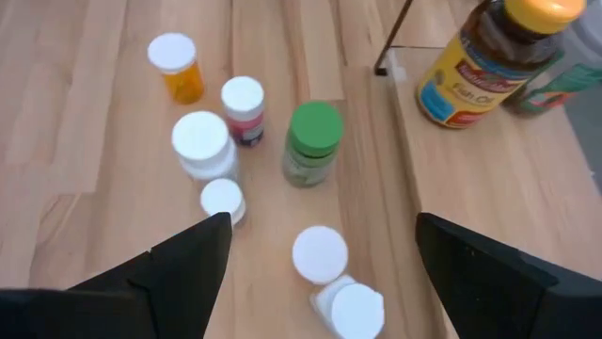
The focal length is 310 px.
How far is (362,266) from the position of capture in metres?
0.308

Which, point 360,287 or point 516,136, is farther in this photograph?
point 516,136

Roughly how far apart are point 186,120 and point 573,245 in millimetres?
369

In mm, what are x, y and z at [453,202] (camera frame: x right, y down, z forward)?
(149, 30, 293)

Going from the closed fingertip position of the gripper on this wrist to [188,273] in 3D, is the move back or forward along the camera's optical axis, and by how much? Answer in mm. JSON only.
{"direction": "back", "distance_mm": 36}

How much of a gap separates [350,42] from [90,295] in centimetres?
42.8

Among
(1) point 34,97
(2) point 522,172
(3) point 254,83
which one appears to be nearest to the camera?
(3) point 254,83

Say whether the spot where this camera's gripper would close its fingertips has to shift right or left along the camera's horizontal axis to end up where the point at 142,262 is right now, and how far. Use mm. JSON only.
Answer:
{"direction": "left", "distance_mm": 46}

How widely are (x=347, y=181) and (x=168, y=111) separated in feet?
0.715

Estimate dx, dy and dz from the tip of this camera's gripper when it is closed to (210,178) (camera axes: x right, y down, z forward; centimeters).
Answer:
(-8.7, -1.3, 15.4)

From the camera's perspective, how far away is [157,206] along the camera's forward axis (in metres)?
0.309

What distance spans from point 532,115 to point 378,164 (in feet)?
0.570

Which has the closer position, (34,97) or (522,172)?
(522,172)

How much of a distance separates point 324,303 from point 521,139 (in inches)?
10.83

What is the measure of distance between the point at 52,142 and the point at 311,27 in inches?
13.32

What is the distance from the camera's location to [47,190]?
30.4 cm

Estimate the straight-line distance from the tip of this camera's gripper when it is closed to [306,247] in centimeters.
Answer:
14.0

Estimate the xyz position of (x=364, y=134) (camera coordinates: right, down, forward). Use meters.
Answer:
(0.077, -0.044, 0.363)

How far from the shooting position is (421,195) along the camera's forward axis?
0.293 meters

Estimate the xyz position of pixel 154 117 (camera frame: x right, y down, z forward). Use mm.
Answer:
(-164, -62, 345)

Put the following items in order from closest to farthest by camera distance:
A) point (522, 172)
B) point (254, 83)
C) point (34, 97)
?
point (254, 83) → point (522, 172) → point (34, 97)

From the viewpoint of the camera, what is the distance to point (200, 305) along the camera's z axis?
8.1 centimetres

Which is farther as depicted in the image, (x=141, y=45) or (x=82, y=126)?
(x=141, y=45)

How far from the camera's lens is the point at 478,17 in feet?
0.787

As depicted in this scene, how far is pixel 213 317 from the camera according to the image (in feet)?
0.912

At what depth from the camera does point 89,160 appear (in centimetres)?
31.9

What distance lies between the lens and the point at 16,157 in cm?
31.3
